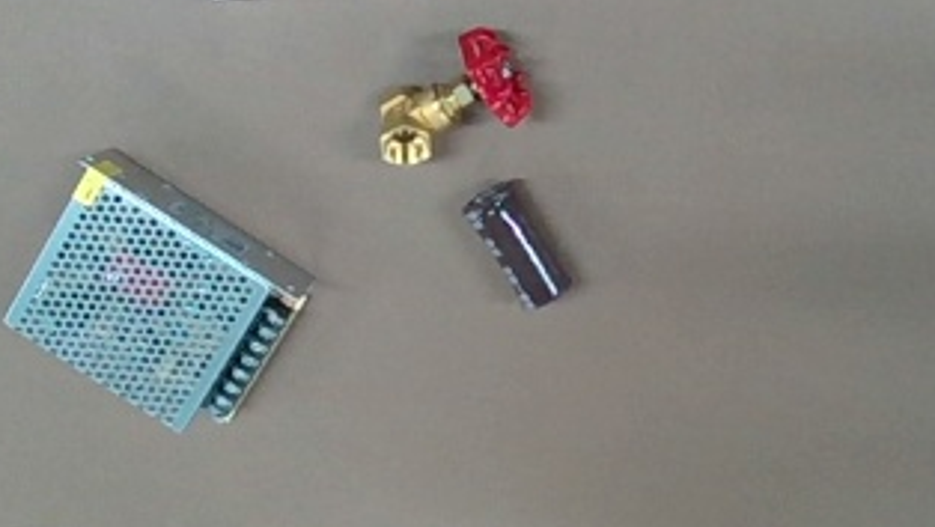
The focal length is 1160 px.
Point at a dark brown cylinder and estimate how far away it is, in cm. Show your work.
Location: (516, 248)
Edges: (484, 188), (549, 302)
Apparent span = √((549 - 484)² + (302 - 188)²) = 131 px
Real span ≈ 6.5 cm
Depth = focal length · real span / apparent span = 1160 · 6.5 / 131 = 57.6 cm
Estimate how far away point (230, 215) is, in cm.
60.9
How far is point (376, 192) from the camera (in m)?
0.60
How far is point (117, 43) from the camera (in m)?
0.60
